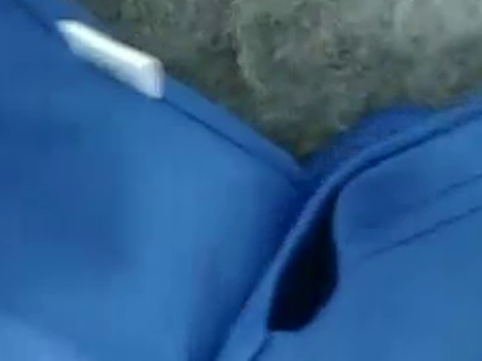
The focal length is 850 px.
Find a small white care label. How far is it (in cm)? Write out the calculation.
Position in the image: (129, 65)
Edges: (61, 32), (163, 83)
Apparent span = sqrt((163 - 61)**2 + (83 - 32)**2) = 114 px
Actual span ~ 2.1 cm
Distance = focal length * actual span / apparent span = 850 * 2.1 / 114 = 15.7 cm
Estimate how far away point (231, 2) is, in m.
0.16
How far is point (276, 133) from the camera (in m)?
0.17
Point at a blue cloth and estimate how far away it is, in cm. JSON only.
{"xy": [10, 240], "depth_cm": 16.6}
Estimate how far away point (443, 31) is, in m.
0.16
